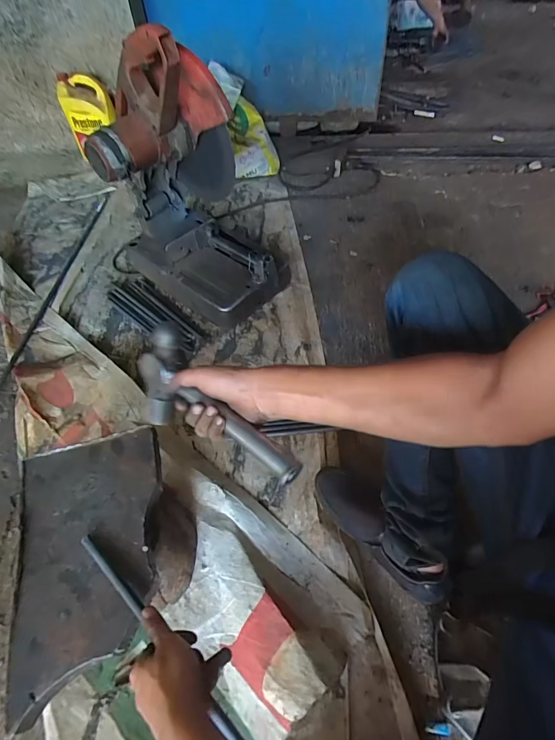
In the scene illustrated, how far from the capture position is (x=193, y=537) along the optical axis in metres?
0.68

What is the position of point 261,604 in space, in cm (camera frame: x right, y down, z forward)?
(-2.5, 36.1, 60.1)

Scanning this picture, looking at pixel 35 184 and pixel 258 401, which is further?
pixel 35 184

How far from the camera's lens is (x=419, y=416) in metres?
0.38

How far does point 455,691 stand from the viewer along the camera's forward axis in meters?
0.52

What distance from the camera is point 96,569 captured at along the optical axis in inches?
18.26

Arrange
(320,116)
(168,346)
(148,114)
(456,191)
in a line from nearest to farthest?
(168,346), (148,114), (456,191), (320,116)

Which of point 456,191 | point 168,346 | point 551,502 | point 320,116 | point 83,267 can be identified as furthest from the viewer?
point 320,116

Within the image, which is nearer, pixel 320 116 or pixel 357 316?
pixel 357 316

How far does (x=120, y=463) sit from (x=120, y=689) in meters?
0.34

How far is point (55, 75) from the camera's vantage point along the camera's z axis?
5.059 feet

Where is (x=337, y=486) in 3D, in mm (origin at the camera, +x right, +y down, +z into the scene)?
(107, 209, 697)

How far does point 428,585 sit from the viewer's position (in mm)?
566

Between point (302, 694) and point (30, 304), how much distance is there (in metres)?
1.10

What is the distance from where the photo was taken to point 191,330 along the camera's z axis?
101.2 centimetres

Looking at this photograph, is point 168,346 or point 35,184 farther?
point 35,184

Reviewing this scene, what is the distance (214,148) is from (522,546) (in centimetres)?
102.4

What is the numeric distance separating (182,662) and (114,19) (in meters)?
2.00

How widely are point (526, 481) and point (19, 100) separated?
2.29 m

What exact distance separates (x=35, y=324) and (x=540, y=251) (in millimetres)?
1412

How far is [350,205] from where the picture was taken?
133.0 cm

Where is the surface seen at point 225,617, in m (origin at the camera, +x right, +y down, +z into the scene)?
(-0.082, 0.391, 0.619)

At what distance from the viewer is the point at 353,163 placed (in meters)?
1.51
